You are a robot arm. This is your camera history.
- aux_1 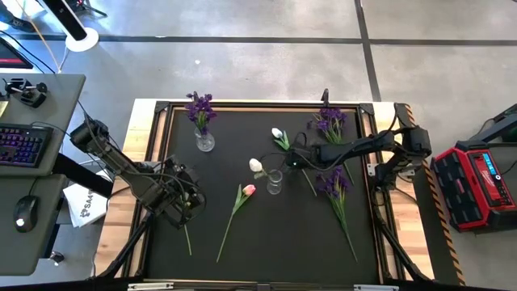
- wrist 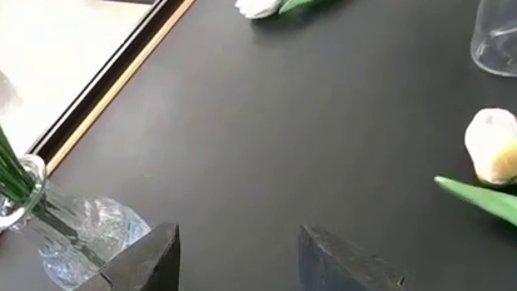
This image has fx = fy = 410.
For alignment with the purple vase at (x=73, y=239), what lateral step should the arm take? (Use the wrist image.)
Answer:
9.2 cm left
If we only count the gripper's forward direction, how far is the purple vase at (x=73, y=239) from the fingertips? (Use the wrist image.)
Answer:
Approximately 12.2 cm
